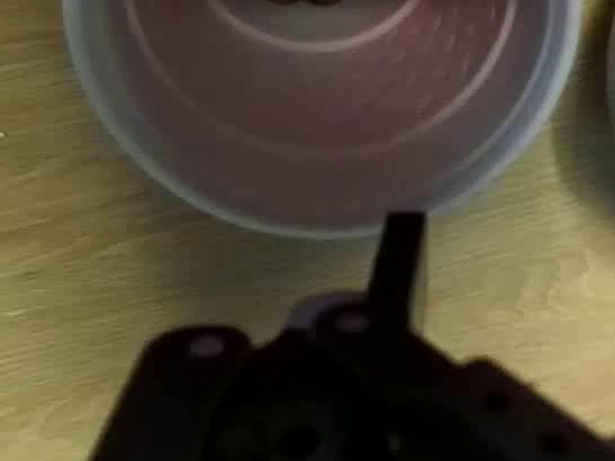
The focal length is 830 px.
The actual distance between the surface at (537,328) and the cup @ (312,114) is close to 19.3 cm.
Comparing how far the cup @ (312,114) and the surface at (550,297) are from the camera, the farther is the surface at (550,297).
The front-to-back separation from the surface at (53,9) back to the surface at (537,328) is 8.5 cm.
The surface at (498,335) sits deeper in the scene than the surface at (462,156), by 17.5 cm.
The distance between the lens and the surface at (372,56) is 23.8 cm.
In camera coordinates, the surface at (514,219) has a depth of 33.2 cm.
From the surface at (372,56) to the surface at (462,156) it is 6.2 cm.
